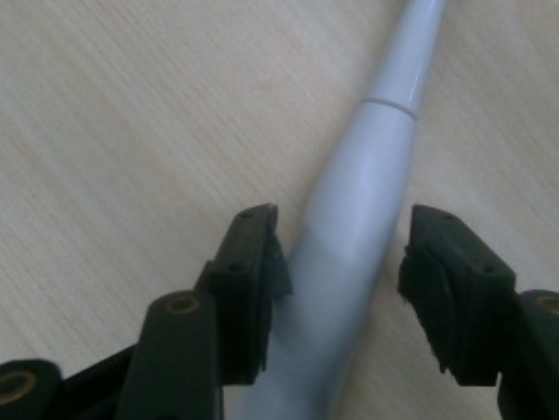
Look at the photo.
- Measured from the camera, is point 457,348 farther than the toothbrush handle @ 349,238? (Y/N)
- N
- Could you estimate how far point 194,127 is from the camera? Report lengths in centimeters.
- 12.6 cm
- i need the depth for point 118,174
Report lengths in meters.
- 0.126 m
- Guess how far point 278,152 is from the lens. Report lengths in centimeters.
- 12.5 cm
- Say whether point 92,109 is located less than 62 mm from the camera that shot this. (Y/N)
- N
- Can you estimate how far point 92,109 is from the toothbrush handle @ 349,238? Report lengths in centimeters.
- 8.7 cm
